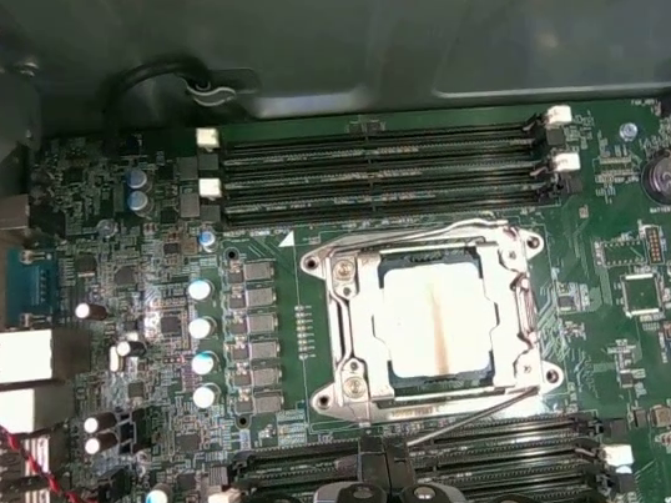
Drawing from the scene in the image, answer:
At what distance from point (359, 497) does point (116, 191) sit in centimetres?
16.1

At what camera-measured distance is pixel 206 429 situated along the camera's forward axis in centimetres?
19.2

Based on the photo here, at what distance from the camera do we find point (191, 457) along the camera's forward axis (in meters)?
0.190

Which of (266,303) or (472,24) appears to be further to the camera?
(266,303)

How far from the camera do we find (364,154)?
0.690 ft

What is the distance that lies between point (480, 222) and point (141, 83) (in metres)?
0.141

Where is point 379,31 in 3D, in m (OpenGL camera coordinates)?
(0.015, 0.073, -0.164)

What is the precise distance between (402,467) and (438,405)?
0.067 meters

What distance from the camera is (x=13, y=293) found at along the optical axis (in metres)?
0.189

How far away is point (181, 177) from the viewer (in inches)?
8.03

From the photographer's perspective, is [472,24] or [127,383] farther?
[127,383]

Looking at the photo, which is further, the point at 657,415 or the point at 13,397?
the point at 657,415

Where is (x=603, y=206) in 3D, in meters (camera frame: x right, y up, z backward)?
(0.117, 0.020, -0.211)

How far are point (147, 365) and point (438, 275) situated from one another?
0.120 metres

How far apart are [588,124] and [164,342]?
20.5cm

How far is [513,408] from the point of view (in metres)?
0.194

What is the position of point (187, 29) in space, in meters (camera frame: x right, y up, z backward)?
(-0.046, 0.069, -0.157)

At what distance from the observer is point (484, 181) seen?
8.18 inches

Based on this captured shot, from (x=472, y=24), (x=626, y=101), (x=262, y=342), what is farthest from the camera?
(x=626, y=101)

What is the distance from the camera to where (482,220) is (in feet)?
0.671

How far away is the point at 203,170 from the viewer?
19.0 centimetres

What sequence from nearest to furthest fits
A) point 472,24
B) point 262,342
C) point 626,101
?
point 472,24 → point 262,342 → point 626,101

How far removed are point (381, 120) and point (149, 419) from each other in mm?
155
